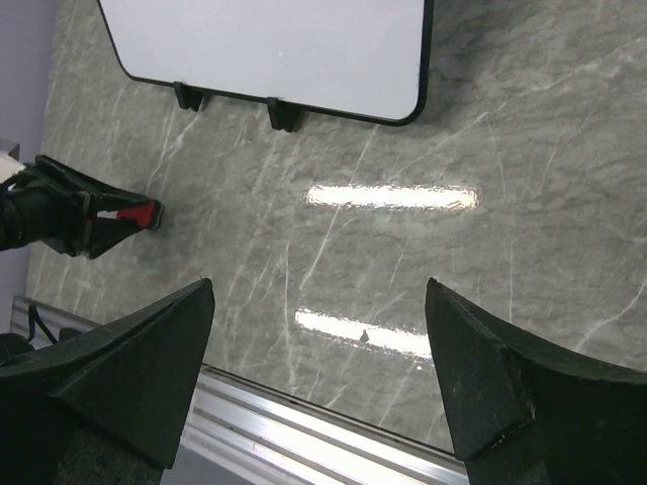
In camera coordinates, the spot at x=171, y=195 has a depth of 20 in.
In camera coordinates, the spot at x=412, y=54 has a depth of 11 in.
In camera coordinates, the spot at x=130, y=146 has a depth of 22 in.
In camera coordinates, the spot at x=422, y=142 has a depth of 13 in.
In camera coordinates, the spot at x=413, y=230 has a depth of 13 in.
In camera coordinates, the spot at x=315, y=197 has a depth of 15 in.
